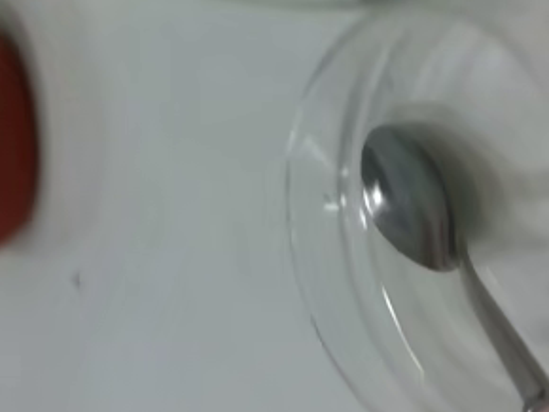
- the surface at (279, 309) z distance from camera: 26 centimeters
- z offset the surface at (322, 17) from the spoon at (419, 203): 4 centimeters
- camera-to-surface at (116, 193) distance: 33 centimeters
